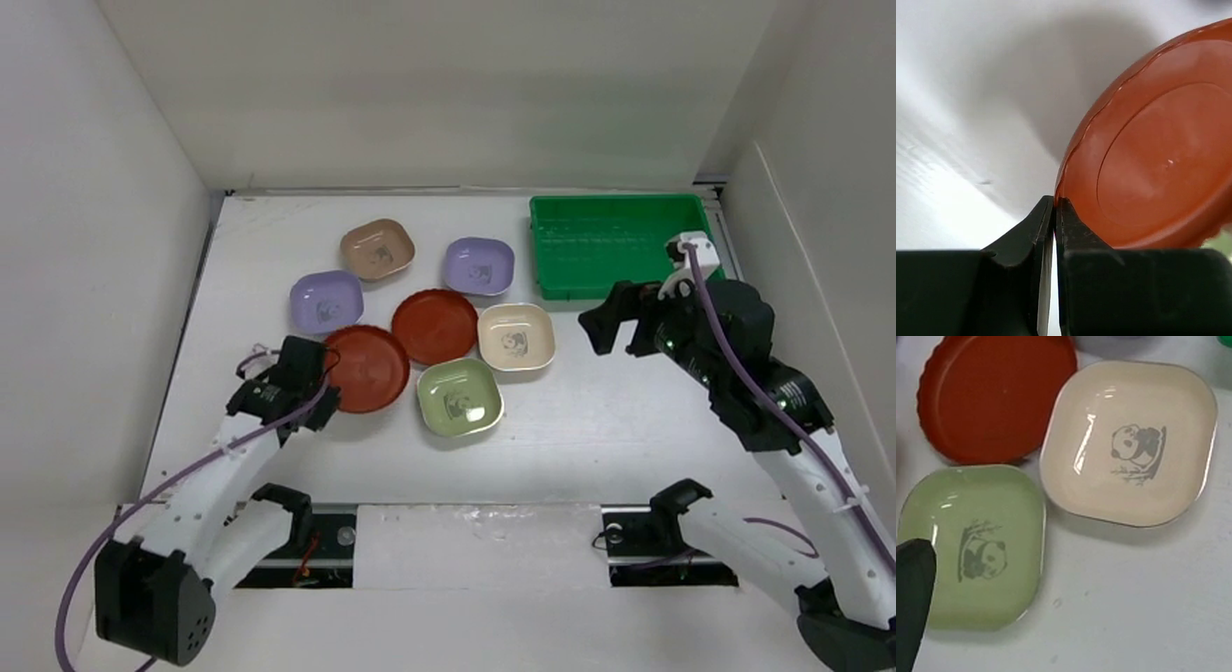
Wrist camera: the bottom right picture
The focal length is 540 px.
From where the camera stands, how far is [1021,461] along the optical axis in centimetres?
50.8

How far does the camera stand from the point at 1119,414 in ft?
1.583

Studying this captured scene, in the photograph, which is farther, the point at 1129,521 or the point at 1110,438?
the point at 1110,438

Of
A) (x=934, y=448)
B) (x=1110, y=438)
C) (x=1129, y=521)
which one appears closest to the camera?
(x=1129, y=521)

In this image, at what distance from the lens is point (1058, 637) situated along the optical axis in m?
0.454

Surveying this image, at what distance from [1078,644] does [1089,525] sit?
100 mm

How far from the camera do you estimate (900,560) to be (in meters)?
0.129

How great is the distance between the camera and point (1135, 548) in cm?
44.9

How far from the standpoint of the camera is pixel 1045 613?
18.26 inches

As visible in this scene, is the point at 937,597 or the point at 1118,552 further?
the point at 937,597

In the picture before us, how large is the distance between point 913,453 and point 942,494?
69mm

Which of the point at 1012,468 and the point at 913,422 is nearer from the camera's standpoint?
the point at 1012,468

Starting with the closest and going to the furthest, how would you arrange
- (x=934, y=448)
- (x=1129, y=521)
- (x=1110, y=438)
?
(x=1129, y=521)
(x=1110, y=438)
(x=934, y=448)

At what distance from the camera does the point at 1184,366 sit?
18.42 inches

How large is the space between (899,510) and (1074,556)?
0.631ft

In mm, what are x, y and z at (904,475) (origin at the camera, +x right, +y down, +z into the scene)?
(-160, -29, 551)

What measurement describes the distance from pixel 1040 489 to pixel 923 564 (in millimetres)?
351

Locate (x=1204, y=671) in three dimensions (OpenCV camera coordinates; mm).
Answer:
(108, 128, 407)

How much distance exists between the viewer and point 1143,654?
0.427m

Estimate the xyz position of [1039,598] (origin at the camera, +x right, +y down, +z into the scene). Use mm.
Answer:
(-20, 81, 469)

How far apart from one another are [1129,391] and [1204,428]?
0.081 m

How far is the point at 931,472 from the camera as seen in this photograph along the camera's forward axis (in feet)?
1.620
